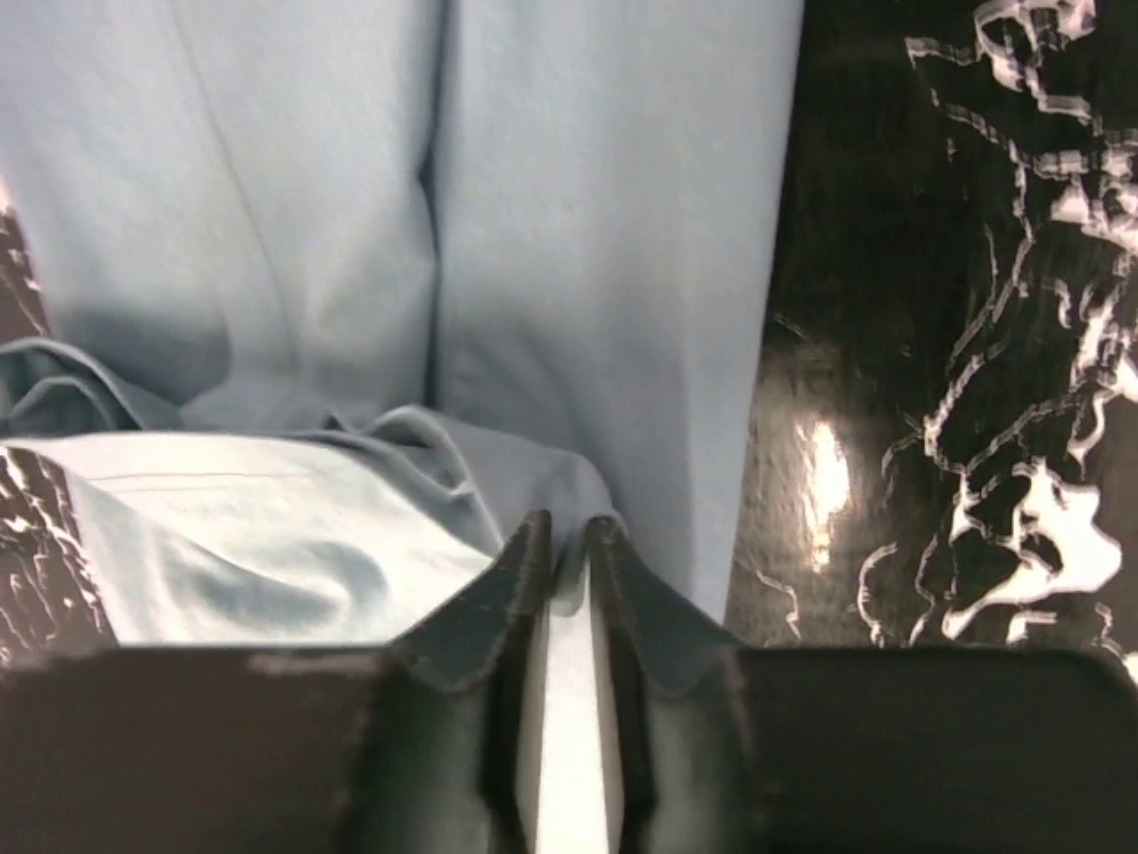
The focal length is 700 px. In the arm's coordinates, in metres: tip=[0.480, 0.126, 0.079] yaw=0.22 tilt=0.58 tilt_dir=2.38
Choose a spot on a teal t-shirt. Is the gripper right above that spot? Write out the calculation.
Teal t-shirt: at (605, 233)
Where the gripper would land: (638, 431)
Gap right in the image ≈ -0.011 m
Gap up in the image ≈ 0.054 m
Image right, in the arm's axes = (cos(yaw), sin(yaw)) = (cos(0.22), sin(0.22)) = (0.976, 0.218)
Image up, in the arm's axes = (-sin(yaw), cos(yaw)) = (-0.218, 0.976)
Move = gap right · image right + gap up · image up = -0.011 · (0.976, 0.218) + 0.054 · (-0.218, 0.976) = (-0.023, 0.050) m
New position = tip + move = (0.480, 0.126) + (-0.023, 0.050) = (0.457, 0.176) m
Length of the move = √((-0.023)² + 0.050²) = 0.055 m
Lined up (within 0.02 m)? 0.055 ≥ 0.02, so no
